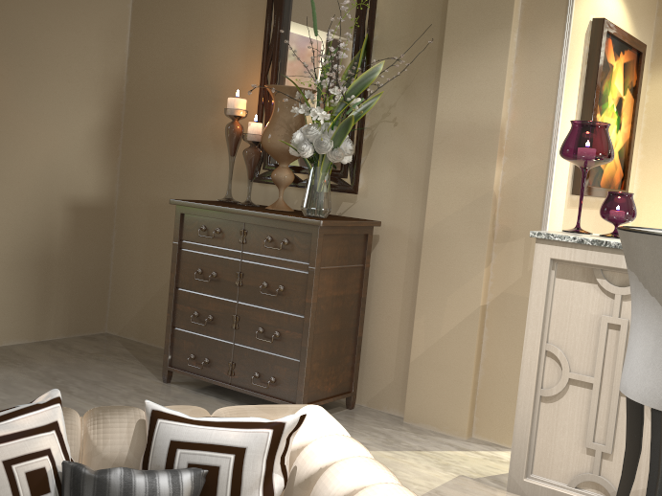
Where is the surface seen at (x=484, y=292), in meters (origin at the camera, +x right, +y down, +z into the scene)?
(0.60, 0.17, 3.30)

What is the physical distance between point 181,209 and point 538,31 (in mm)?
1643

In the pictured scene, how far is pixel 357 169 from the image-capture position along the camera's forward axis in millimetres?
3632

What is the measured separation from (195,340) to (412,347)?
0.93 metres

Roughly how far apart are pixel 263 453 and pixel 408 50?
8.10 ft

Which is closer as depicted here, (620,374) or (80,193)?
(620,374)

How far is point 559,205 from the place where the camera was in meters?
3.28

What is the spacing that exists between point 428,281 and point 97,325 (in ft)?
6.72

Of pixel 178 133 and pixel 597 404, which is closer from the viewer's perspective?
pixel 597 404

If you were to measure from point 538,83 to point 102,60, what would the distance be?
2325mm

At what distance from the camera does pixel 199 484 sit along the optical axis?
4.33 feet

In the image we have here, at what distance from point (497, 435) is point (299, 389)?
0.80 meters

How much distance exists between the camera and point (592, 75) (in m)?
3.28

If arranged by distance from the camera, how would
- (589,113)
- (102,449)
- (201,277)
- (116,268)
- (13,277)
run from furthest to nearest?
(116,268) → (13,277) → (201,277) → (589,113) → (102,449)

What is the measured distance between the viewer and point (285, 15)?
3886 millimetres

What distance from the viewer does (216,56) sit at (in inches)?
163

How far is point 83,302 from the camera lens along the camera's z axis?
177 inches

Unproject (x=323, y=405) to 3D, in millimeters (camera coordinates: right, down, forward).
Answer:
(-32, 673, 3635)

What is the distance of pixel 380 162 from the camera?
361cm

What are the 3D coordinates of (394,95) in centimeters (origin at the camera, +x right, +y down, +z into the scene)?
(27, -64, 356)

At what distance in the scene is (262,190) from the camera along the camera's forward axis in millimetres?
3986

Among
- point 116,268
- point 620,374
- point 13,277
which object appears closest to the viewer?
point 620,374

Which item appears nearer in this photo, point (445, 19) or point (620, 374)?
point (620, 374)
